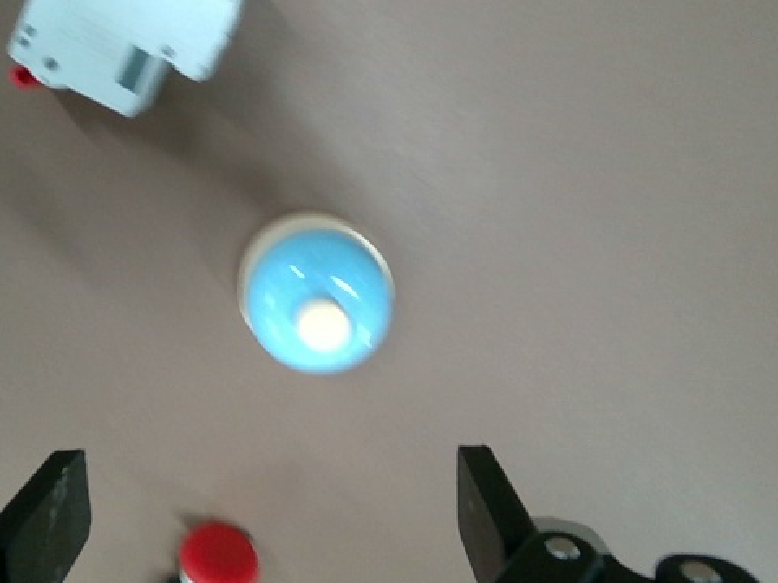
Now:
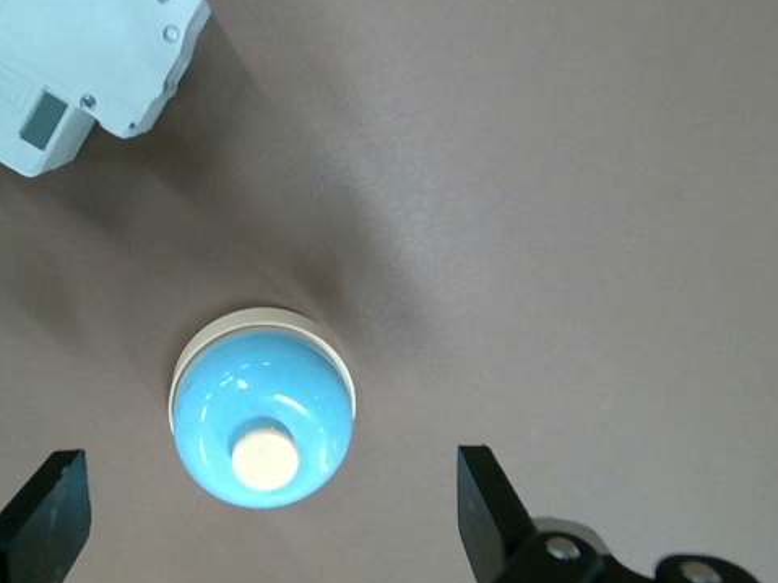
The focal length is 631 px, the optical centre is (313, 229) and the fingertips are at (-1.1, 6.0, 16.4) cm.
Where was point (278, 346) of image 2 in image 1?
[327, 241]
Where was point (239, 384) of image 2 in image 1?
[298, 270]
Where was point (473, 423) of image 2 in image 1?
[492, 303]
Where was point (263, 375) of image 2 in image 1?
[317, 263]
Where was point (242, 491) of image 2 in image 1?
[307, 354]
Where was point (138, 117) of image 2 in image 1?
[207, 61]
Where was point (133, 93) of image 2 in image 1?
[202, 42]
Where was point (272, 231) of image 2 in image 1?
[314, 150]
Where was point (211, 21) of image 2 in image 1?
out of view
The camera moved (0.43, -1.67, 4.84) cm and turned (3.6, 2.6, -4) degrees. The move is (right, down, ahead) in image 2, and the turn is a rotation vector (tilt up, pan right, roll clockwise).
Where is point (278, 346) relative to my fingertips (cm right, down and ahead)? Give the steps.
Same point in image 1: (327, 241)
Lens distortion: small
With the camera's turn undone = (327, 241) rotated by (-3.6, -2.6, 4) degrees = (296, 281)
Parallax in y = 281 - 346 = -65 px
Pixels from centre = 281 - 229 = 52 px
Depth = (focal length × move down - pixels from centre × move ahead) / parallax = (631 × (-1.67) - 52 × 4.84) / (-65) = (-1053.77 - 251.68) / (-65) = -1305.45 / (-65) = 20.1 cm
Right of the camera = (x - centre x) × depth / focal length = (278 - 313) × 20.1 / 631 = -1.1 cm
Down from the camera = (y - centre y) × depth / focal length = (346 - 229) × 20.1 / 631 = 3.7 cm
Offset = (right, down, depth) - fingertips = (-1.1, 3.7, 20.1) - (-1.1, 6.0, 16.4) = (0.0, -2.3, 3.7) cm
Would closing now pinch that exact spot? no
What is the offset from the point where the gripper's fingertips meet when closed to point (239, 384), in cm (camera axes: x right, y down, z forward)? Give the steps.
Same point in image 1: (298, 270)
Lens distortion: small
With the camera's turn undone = (298, 270) rotated by (-3.6, -2.6, 4) degrees = (265, 308)
Parallax in y = 308 - 384 = -76 px
Pixels from centre = 308 - 229 = 79 px
Depth = (focal length × move down - pixels from centre × move ahead) / parallax = (631 × (-1.67) - 79 × 4.84) / (-76) = (-1053.77 - 382.36) / (-76) = -1436.13 / (-76) = 18.9 cm
Right of the camera = (x - centre x) × depth / focal length = (239 - 313) × 18.9 / 631 = -2.2 cm
Down from the camera = (y - centre y) × depth / focal length = (384 - 229) × 18.9 / 631 = 4.6 cm
Offset = (right, down, depth) - fingertips = (-2.2, 4.6, 18.9) - (-1.1, 6.0, 16.4) = (-1.1, -1.4, 2.5) cm
Would closing now pinch that exact spot? no
